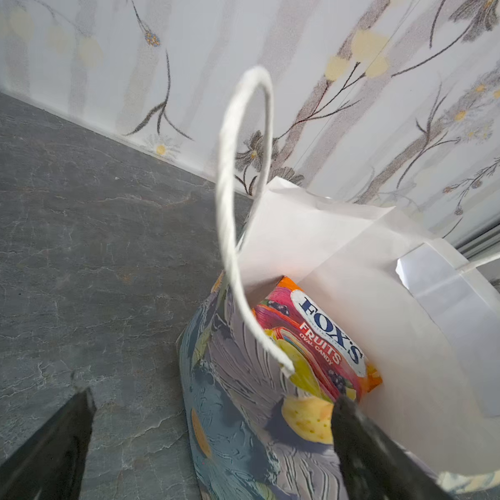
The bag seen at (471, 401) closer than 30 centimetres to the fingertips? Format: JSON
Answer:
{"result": true}
